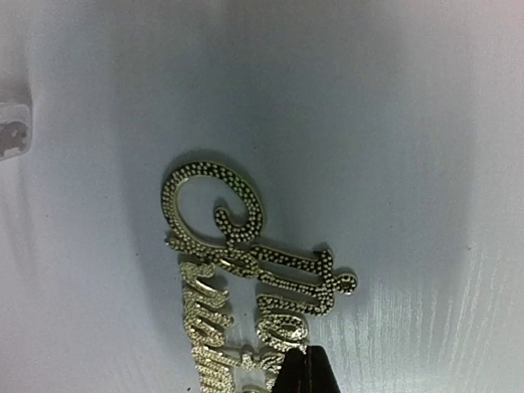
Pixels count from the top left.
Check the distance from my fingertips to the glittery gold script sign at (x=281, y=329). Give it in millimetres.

17 millimetres

